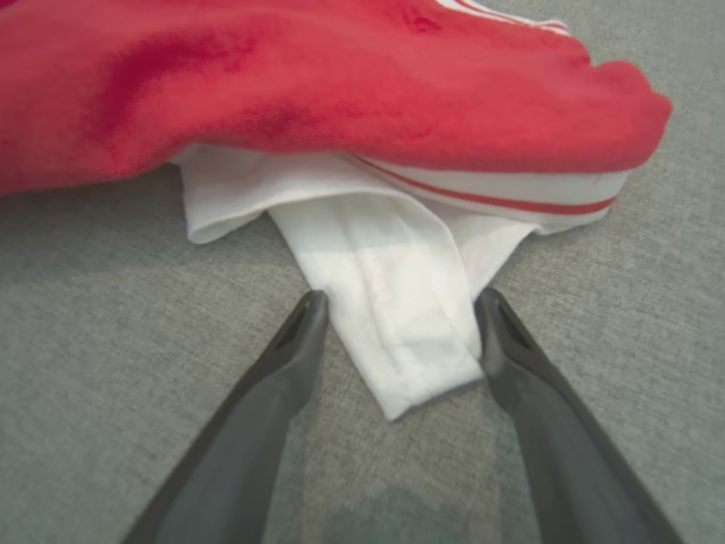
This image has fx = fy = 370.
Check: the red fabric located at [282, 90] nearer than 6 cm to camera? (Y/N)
N

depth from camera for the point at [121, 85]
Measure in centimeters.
Around 7.7 cm.

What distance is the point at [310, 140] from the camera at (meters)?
Depth: 0.079 m.

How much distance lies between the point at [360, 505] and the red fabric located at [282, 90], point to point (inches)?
Just about 3.7 in.

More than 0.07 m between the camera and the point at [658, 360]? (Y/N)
Y

